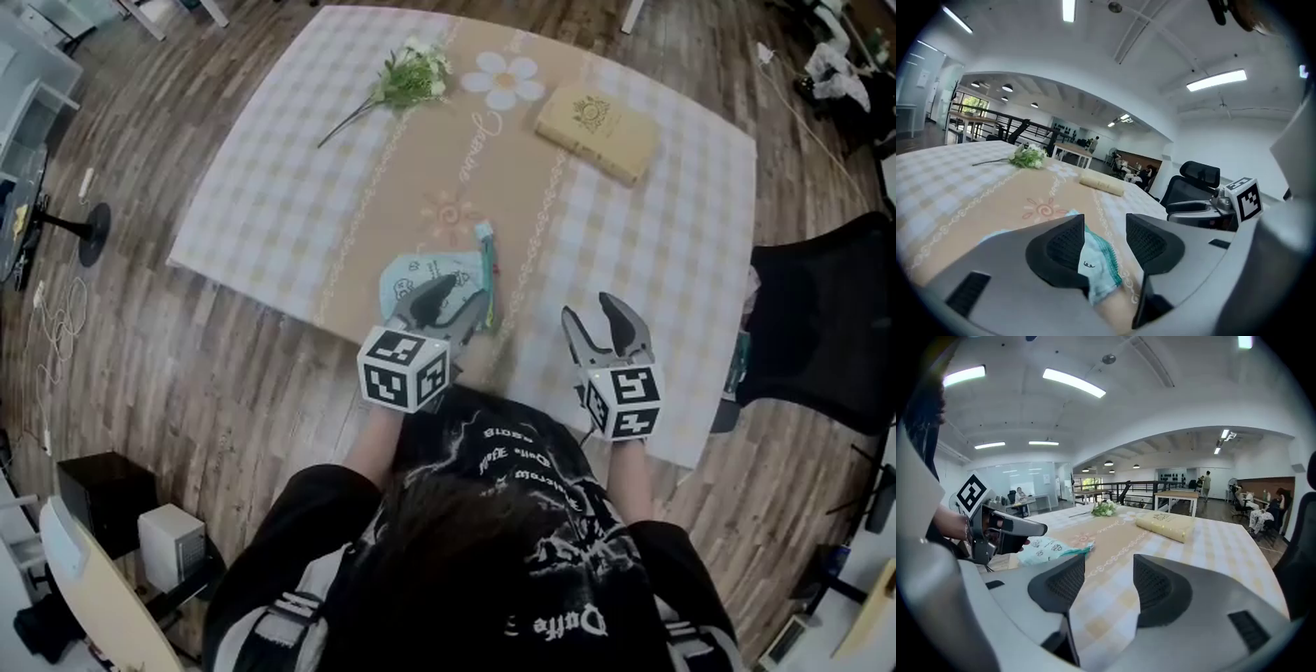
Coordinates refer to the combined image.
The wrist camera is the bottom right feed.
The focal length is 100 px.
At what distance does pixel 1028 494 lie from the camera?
3.949m

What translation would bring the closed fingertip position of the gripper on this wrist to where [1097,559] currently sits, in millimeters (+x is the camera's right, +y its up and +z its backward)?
(-23, -94, -149)

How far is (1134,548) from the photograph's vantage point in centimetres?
29.2

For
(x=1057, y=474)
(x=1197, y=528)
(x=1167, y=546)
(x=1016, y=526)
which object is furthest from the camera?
(x=1057, y=474)

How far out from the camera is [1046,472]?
4.517 m

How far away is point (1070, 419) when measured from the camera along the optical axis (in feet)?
10.620

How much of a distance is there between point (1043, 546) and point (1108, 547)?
0.206m

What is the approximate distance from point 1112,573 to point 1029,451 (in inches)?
232.99

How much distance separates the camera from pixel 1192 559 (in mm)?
203

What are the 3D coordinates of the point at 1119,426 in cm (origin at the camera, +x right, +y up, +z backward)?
(37.2, 272.6, -282.0)

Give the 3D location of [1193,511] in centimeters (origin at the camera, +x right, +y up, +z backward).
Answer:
(145.1, -8.6, -137.1)

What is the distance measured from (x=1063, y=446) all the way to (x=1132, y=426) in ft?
13.386

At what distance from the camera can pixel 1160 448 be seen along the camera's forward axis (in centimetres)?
425.3

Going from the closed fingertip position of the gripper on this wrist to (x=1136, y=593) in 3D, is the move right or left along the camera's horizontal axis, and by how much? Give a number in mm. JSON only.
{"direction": "right", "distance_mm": 61}

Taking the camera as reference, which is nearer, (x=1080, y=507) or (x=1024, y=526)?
(x=1024, y=526)

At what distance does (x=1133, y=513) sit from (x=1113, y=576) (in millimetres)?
482

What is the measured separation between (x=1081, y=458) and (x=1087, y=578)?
5345 mm

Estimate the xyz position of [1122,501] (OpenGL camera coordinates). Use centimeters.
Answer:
(38.9, 12.8, -268.4)

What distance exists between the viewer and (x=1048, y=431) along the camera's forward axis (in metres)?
3.728

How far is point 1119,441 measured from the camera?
2936 millimetres

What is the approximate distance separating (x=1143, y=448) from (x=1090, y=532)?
5.402 metres

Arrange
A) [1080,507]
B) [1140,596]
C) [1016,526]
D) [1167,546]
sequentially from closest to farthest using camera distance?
1. [1140,596]
2. [1016,526]
3. [1167,546]
4. [1080,507]

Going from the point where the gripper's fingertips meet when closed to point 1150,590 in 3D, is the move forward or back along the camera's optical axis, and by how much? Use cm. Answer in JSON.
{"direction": "back", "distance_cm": 4.3}

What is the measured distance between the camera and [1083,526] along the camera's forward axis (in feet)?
1.616

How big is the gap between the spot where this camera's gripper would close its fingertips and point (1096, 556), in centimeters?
18.7

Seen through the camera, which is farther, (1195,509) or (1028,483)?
(1028,483)

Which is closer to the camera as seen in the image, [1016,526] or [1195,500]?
[1016,526]
